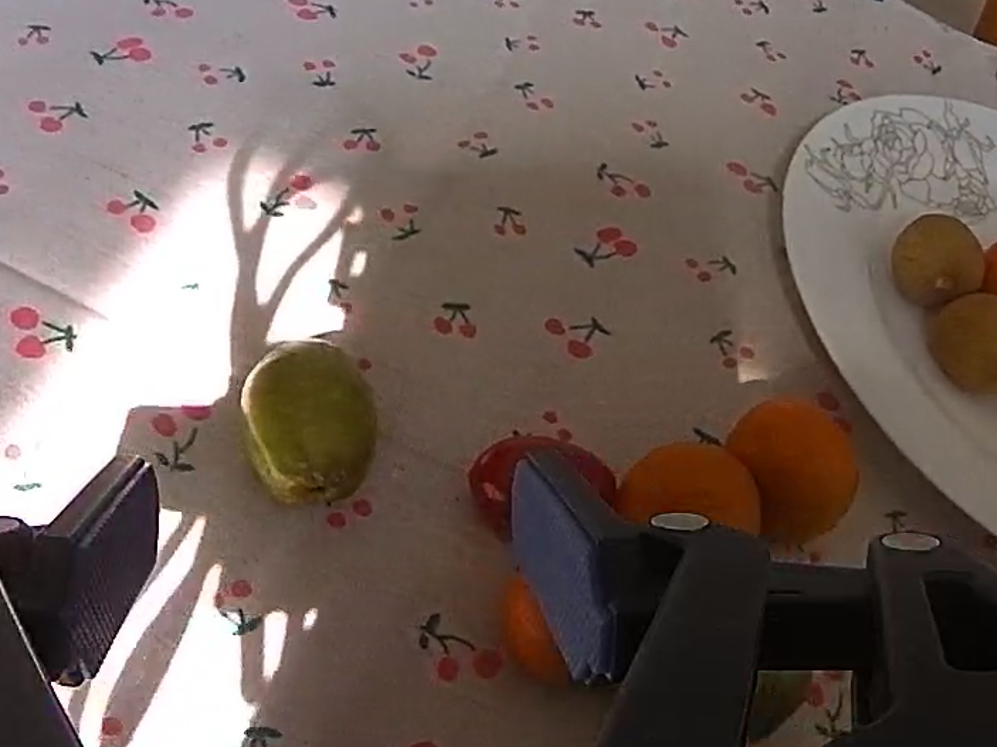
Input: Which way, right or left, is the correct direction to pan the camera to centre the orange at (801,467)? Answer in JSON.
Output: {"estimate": "right"}
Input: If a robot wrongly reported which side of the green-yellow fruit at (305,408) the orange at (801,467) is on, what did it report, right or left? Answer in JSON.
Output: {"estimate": "left"}
